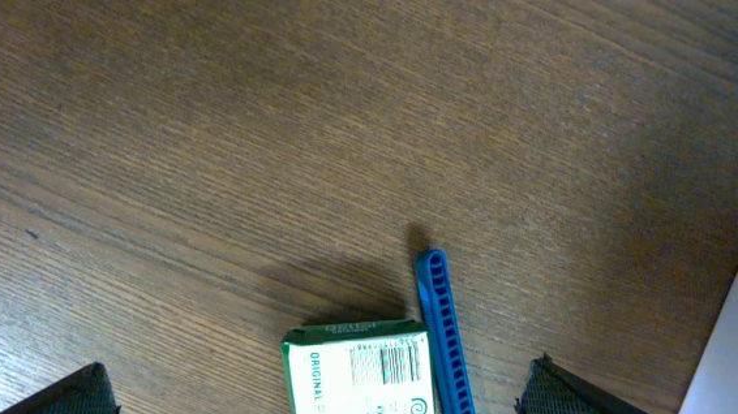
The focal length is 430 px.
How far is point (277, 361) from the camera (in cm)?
18.2
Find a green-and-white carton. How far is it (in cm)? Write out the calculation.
Pixel: (356, 365)
Edges: (291, 403), (433, 392)
Size in the image = √((433 - 291)² + (403 - 392)²) = 142 px
True size ≈ 5.2 cm
Distance from the camera = focal length × true size / size in the image = 430 × 5.2 / 142 = 15.7 cm
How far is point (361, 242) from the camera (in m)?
0.18
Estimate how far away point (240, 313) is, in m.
0.18
